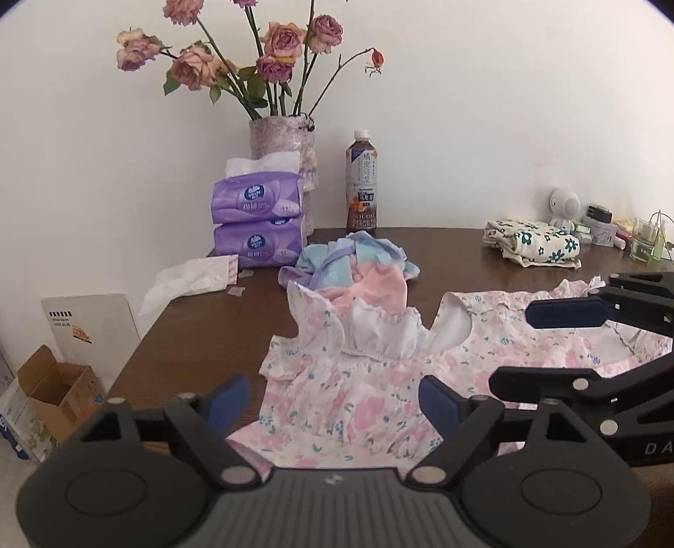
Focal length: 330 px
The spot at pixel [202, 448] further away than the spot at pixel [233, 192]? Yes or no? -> No
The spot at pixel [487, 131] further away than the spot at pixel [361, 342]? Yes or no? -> Yes
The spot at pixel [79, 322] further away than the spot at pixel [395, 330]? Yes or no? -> Yes
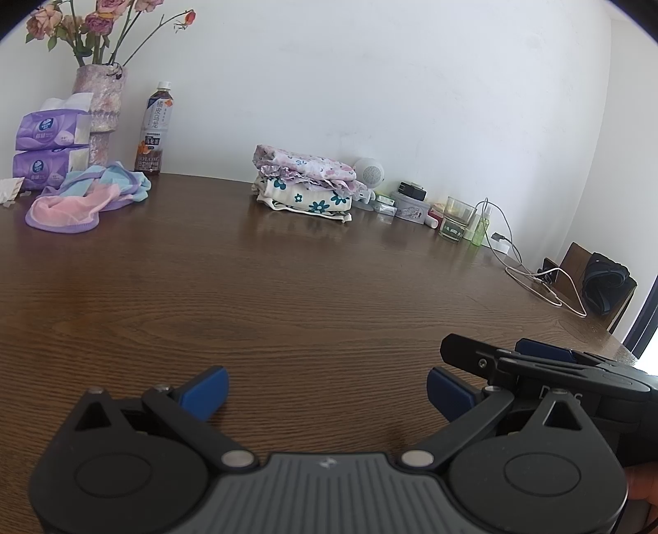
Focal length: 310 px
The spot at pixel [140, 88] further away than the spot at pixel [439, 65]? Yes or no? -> No
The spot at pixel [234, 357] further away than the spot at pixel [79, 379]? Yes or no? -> Yes
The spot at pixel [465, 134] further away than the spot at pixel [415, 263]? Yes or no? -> Yes
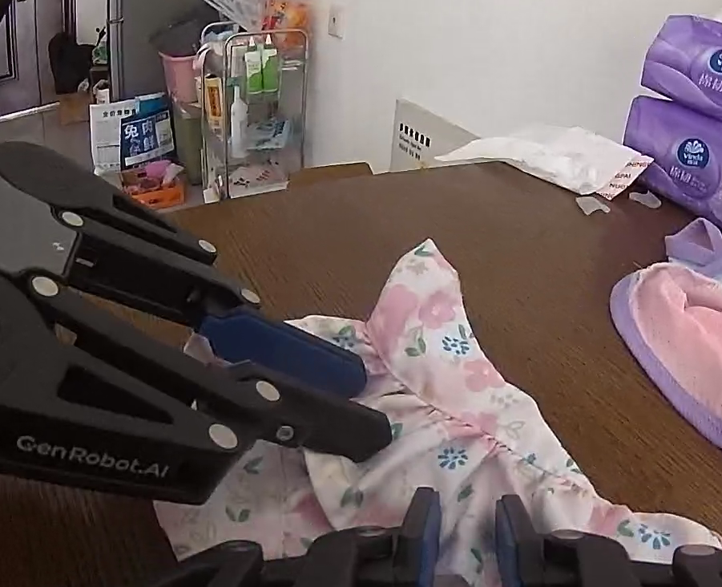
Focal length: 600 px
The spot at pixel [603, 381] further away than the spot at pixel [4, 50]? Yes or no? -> No
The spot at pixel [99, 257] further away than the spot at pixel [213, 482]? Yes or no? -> Yes
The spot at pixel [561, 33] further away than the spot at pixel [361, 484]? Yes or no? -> Yes
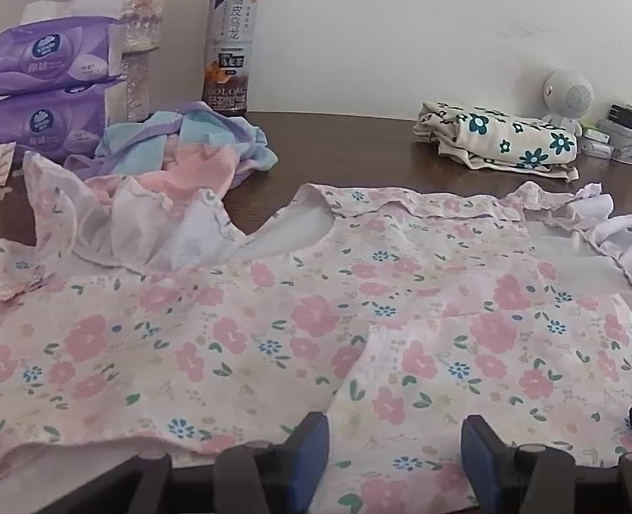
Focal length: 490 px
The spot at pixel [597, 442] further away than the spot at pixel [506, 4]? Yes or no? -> No
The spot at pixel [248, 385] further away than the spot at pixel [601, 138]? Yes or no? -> No
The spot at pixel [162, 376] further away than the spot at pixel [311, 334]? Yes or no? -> No
